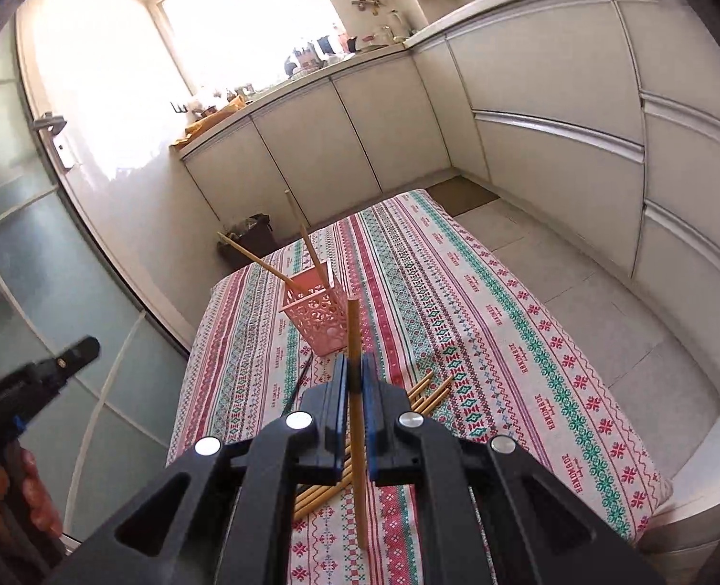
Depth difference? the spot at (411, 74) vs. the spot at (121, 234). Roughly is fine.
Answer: 46 centimetres
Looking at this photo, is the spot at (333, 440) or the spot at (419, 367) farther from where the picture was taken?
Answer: the spot at (419, 367)
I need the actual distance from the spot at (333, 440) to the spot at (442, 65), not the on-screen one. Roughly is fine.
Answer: 126 centimetres
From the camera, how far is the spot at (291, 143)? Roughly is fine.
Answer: 121 centimetres
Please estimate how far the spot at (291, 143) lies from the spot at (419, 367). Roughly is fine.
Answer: 123 centimetres
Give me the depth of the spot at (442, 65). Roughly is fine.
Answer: 86 centimetres
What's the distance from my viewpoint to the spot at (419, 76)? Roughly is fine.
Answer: 109 centimetres
